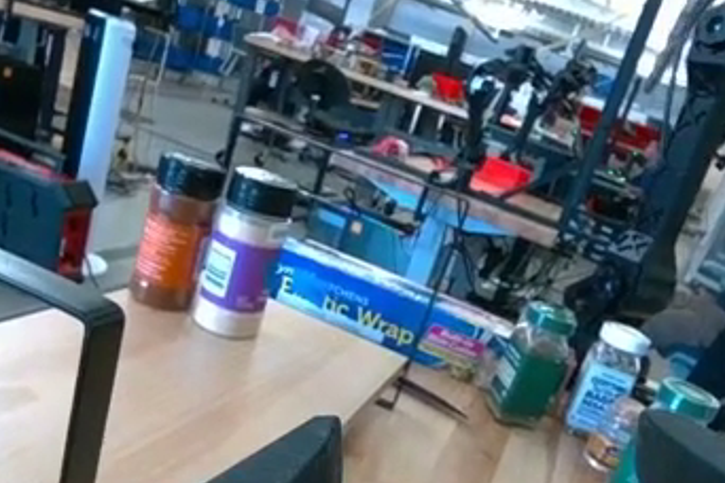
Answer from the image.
The depth of the purple label is 45.5 centimetres.
Only counting the approach direction, the brown jar is forward of the fingertip plane by 35.6 centimetres.
Measured against the claw, the brown jar lies left.
I need to move sideways to line up with the purple label, and the move is 13.1 centimetres to the left.
